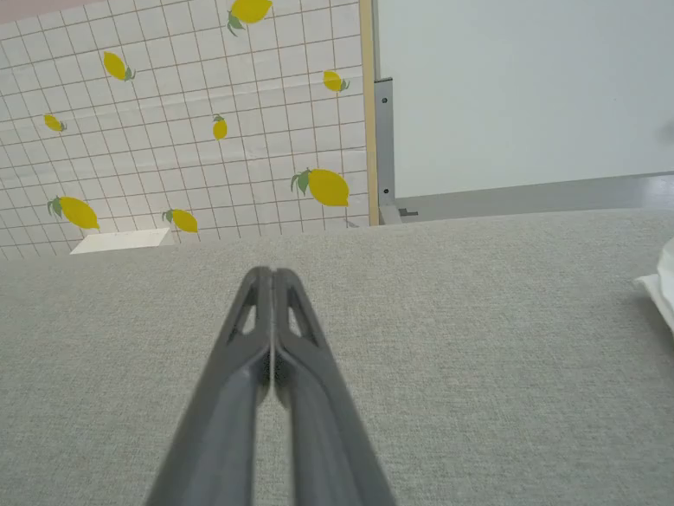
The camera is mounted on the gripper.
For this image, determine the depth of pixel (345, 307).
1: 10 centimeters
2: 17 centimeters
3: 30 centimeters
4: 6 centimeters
3
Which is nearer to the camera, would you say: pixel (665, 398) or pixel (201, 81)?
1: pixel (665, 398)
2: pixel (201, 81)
1
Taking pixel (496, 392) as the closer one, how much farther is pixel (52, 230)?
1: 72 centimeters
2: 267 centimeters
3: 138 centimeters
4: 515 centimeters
1
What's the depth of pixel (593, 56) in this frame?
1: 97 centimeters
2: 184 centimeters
1
